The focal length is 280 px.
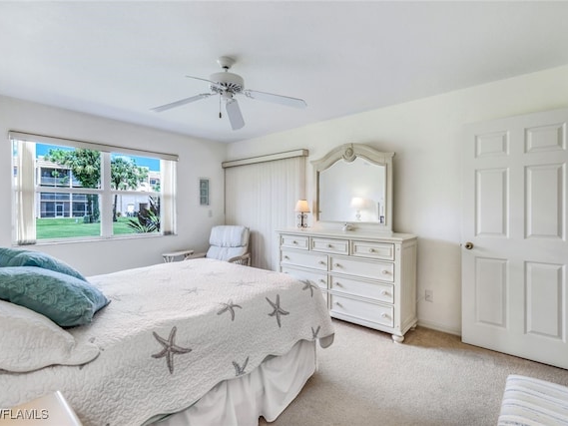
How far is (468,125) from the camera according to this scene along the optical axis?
2468 mm

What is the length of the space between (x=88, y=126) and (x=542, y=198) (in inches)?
189

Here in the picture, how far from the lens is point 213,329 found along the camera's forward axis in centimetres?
141

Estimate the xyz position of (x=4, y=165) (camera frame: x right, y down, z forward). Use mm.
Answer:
(-2899, -499, 3052)

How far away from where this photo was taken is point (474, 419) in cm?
159

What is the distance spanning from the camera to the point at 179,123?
3842 millimetres

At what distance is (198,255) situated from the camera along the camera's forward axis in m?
4.33

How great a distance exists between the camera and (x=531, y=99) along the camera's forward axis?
2276 mm

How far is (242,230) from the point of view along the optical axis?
14.0ft

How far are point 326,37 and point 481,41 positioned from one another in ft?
3.54

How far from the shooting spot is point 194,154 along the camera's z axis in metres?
4.58

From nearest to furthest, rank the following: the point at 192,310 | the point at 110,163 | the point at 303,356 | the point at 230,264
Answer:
1. the point at 192,310
2. the point at 303,356
3. the point at 230,264
4. the point at 110,163

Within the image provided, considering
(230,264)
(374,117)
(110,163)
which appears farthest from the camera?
(110,163)

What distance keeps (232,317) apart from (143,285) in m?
0.81

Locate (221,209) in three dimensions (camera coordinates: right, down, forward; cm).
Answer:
(-110, -7, 498)

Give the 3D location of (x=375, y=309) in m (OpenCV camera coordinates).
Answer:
(0.92, 0.96, 2.70)

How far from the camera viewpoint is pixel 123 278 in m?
2.13

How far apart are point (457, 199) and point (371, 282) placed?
3.91 ft

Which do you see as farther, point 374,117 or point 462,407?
point 374,117

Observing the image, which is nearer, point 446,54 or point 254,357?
point 254,357

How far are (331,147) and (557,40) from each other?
222 centimetres

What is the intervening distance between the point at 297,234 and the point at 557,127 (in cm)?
253

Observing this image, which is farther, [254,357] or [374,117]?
[374,117]
